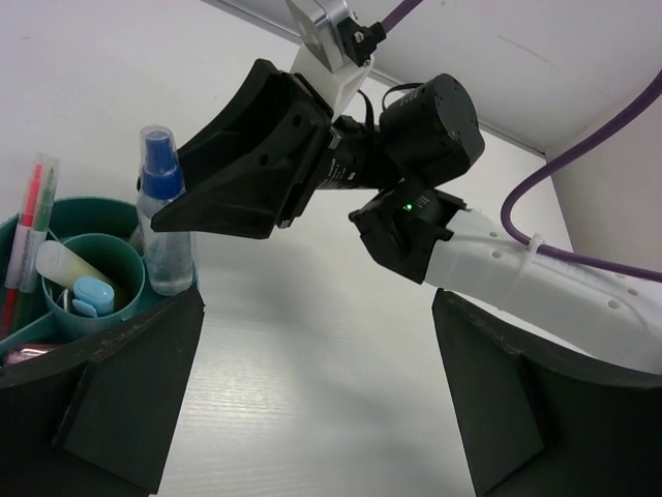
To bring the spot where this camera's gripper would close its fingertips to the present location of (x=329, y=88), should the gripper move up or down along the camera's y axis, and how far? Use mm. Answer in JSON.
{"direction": "up", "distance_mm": 117}

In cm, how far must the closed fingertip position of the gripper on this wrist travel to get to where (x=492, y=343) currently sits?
7.0

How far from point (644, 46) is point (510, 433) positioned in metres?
1.000

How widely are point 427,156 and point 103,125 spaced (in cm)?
36.0

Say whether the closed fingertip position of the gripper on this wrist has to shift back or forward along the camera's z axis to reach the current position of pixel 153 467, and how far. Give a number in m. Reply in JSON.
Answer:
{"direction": "back", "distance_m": 0.039}

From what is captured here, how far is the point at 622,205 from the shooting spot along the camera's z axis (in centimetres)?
86.5

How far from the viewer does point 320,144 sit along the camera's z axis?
0.813ft

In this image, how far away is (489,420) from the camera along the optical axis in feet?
0.323

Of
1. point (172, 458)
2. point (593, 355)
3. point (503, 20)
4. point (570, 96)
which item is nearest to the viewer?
point (593, 355)

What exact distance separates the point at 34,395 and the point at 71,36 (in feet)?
1.777

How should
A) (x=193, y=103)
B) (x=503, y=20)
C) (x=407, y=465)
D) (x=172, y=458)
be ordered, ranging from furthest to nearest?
(x=503, y=20)
(x=193, y=103)
(x=407, y=465)
(x=172, y=458)

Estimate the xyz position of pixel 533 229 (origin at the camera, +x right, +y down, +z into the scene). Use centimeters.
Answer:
(38.9, -3.8, 79.0)

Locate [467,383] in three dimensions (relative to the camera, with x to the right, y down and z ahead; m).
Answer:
(0.038, 0.038, 0.115)

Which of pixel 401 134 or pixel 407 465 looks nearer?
pixel 401 134

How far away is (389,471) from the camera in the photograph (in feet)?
1.441

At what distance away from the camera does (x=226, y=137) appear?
27.5cm

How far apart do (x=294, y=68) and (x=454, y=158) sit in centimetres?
12.5

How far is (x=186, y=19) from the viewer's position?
0.557 meters

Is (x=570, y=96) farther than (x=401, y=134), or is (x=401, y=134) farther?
(x=570, y=96)

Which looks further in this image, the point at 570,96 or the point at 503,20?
the point at 570,96

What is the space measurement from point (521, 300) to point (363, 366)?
225 millimetres

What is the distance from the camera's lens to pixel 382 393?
1.552 feet

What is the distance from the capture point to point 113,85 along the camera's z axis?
1.522 feet

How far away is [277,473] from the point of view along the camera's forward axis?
0.386 meters

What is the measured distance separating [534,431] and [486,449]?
0.095 ft

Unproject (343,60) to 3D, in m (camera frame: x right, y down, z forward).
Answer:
(0.005, -0.109, 0.234)

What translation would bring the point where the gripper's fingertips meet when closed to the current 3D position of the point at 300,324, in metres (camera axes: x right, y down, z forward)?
(-0.032, 0.067, 0.310)
